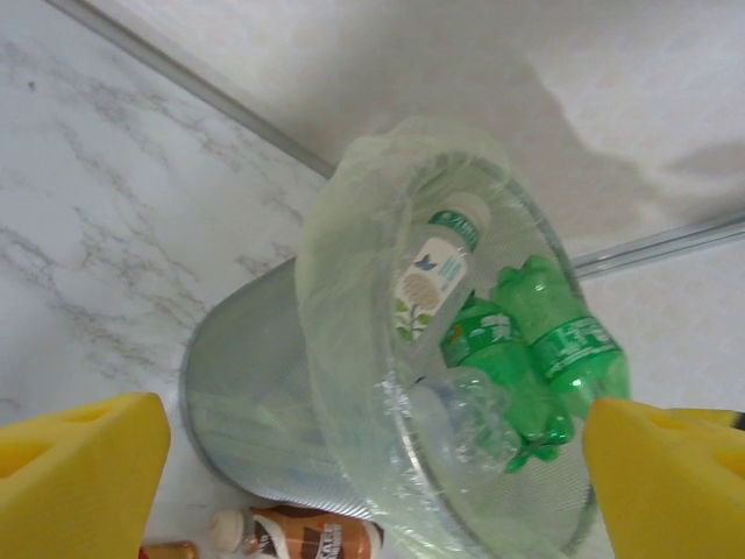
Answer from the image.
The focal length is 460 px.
I want a half-size crop that includes the white cap near column 228, row 523. Which half do I discard, left or right?
[a] left
[b] right
[b]

If you flipped this picture across its horizontal axis, on which side of the white cap near column 228, row 523 would the green bottle near column 583, row 366 be: right or left?
[a] right
[b] left
[a]

Which edge of the image, right or left, is the gripper closer to than the green bottle near column 583, row 366 is?
[a] right
[b] left
[b]

